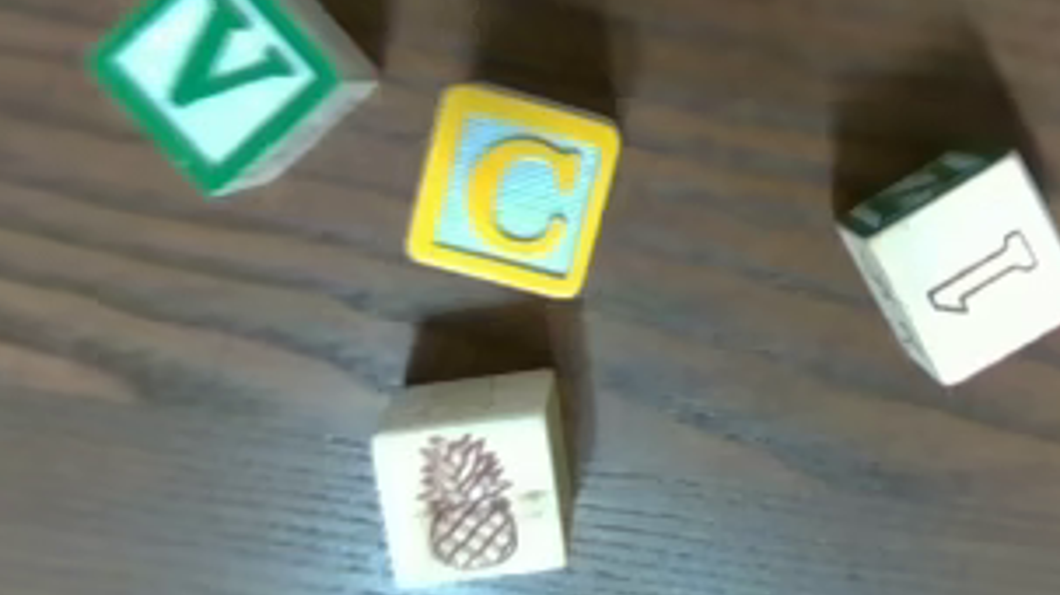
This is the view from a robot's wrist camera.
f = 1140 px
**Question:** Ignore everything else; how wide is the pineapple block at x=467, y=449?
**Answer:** about 3.2 centimeters

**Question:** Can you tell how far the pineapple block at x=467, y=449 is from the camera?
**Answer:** about 19.4 centimeters

